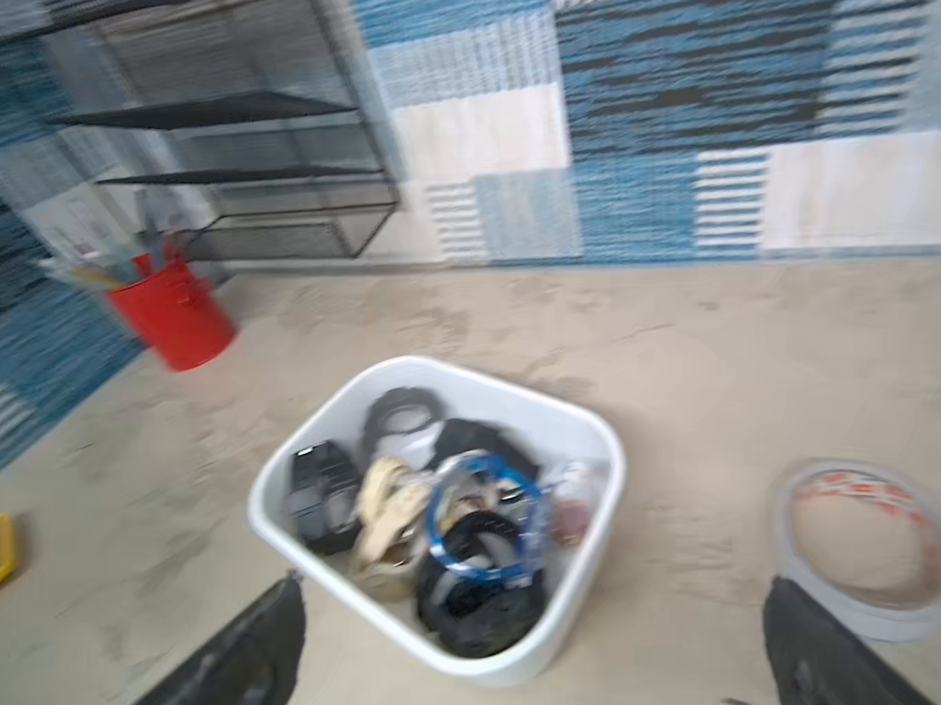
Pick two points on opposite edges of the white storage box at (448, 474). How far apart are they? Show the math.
Real size ≈ 17.4 cm
Edge pixels: (379, 630), (492, 377)
Apparent size = √((492 - 379)² + (630 - 377)²) = 277 px
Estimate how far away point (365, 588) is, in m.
0.309
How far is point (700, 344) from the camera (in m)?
0.449
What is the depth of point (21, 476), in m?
0.504
